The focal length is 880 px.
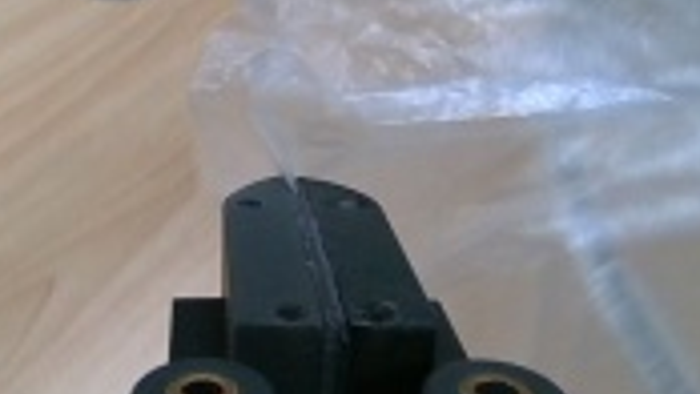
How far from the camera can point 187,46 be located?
1.176ft

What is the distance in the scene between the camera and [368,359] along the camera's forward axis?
0.266 ft

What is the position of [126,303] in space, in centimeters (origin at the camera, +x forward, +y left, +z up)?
(26.2, 6.9, -3.3)

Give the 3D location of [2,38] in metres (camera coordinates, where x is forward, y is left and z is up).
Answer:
(0.330, 0.138, 0.063)

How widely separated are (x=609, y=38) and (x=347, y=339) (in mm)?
146

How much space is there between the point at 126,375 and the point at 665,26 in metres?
0.166

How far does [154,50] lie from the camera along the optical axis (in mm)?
351

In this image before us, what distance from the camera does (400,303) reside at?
85 millimetres

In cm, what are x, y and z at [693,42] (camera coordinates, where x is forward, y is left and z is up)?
(20.9, -7.6, 3.5)

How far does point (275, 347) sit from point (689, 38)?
16.0 cm

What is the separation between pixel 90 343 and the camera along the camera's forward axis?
9.79 inches

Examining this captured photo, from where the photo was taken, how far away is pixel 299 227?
10.4cm

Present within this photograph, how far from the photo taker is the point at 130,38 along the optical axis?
352mm

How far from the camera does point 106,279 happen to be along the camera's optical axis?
0.266m

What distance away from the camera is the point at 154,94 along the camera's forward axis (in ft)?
1.089
